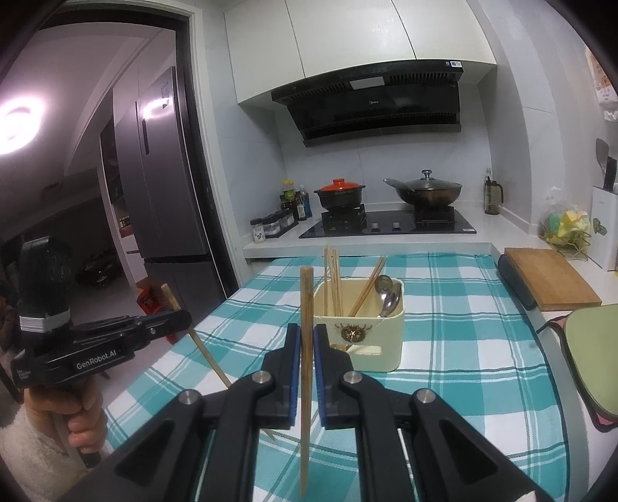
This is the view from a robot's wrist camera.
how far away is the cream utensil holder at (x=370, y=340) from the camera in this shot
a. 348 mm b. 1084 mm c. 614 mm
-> a
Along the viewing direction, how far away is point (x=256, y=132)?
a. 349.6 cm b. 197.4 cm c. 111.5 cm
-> c
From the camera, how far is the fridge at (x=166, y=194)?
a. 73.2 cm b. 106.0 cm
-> b
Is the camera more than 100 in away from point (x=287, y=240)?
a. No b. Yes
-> a
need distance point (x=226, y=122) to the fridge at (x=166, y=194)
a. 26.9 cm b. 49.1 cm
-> b
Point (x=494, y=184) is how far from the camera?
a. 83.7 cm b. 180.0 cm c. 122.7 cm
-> a
